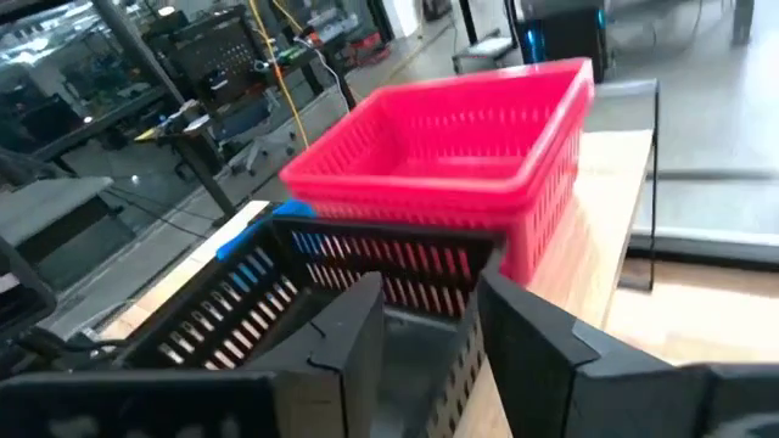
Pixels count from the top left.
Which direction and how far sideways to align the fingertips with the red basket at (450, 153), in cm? Right by 2.7 centimeters
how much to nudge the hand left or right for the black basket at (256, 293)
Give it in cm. Left by 9.2 centimeters
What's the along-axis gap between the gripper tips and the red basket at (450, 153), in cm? 19.0 centimeters
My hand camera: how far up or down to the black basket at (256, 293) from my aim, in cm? Down by 6.3 centimeters
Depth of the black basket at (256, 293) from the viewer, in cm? 22.6 centimeters
